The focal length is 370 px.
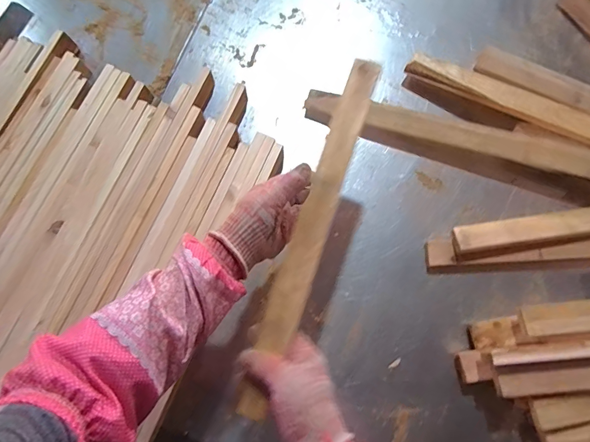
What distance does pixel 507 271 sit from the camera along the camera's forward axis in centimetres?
57.9

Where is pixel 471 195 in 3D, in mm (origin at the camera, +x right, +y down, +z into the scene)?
(295, -42, 615)

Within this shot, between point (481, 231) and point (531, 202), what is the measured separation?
125 mm

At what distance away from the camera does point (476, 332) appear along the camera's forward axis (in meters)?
0.542

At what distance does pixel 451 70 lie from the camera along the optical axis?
0.625m

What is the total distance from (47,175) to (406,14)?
70.6 centimetres

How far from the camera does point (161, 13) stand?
2.350ft

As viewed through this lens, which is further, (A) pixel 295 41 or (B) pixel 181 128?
(A) pixel 295 41

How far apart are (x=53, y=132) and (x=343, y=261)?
0.538 meters

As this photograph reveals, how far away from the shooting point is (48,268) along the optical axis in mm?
554

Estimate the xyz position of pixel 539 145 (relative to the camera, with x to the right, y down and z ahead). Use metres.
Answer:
(0.389, -0.120, 0.584)

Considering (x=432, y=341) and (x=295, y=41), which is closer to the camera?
(x=432, y=341)

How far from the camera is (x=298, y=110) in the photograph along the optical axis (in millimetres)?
665

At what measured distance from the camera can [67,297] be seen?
543 millimetres

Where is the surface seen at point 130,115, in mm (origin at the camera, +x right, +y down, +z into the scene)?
(-279, -179, 622)

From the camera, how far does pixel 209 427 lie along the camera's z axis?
531 mm

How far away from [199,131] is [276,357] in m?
0.392

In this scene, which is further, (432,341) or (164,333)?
(432,341)

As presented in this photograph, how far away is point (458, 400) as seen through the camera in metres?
0.539

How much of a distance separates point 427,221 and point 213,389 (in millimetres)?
426

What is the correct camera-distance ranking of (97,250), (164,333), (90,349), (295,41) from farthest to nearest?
(295,41)
(97,250)
(164,333)
(90,349)

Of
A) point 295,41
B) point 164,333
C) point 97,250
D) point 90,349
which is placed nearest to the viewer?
point 90,349

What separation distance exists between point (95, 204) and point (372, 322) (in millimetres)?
470
